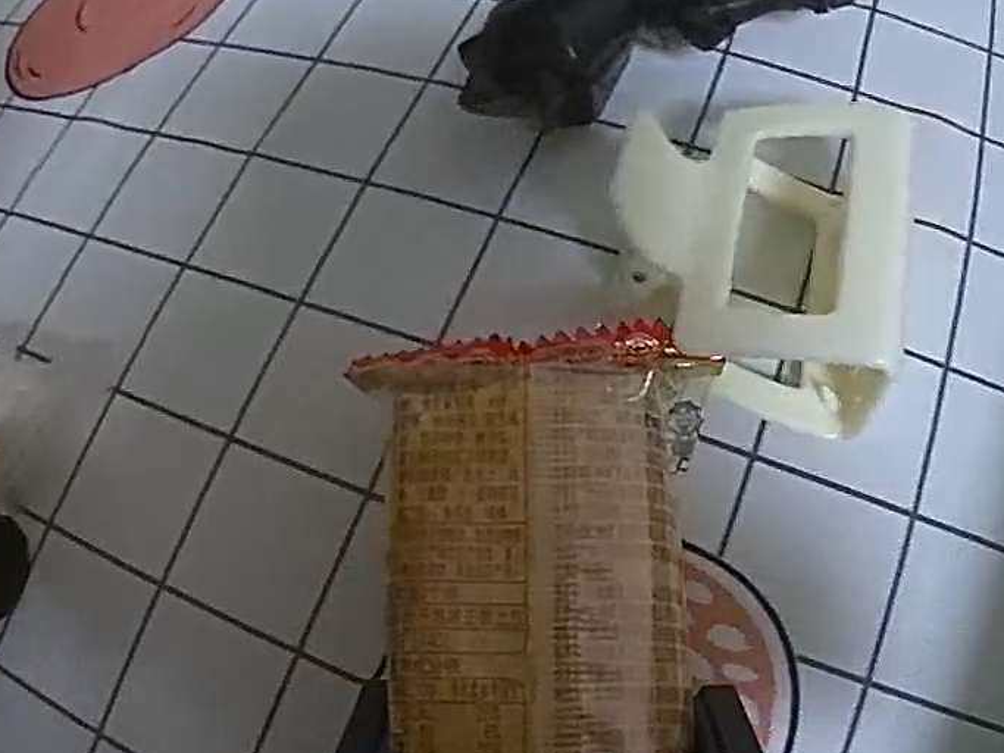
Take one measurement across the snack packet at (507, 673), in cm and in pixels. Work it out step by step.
Real span ≈ 3.7 cm
Edges: (387, 678), (688, 666)
Span in pixels = √((688 − 387)² + (678 − 666)²) = 301 px
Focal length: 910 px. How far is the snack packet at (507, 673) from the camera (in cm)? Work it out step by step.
Depth = focal length × real span ÷ span in pixels = 910 × 3.7 ÷ 301 = 11.2 cm
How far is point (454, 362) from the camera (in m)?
0.12
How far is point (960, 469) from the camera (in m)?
0.14
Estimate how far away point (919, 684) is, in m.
0.13
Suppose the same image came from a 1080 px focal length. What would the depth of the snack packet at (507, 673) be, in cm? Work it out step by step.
Depth = focal length × real span ÷ span in pixels = 1080 × 3.7 ÷ 301 = 13.3 cm
